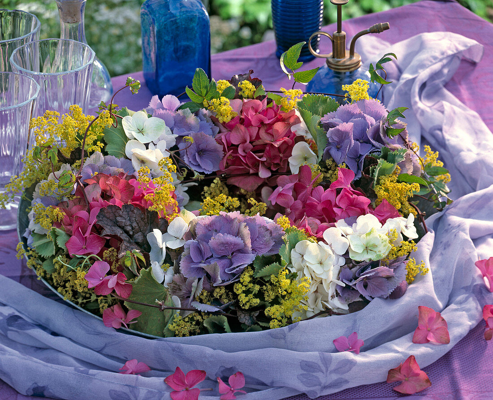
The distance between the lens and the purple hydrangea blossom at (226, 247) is 67.3 cm.
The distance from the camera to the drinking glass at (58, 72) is 78.0 cm.
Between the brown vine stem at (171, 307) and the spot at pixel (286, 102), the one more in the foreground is the brown vine stem at (171, 307).
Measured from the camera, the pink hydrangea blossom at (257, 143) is 77.2 cm away.
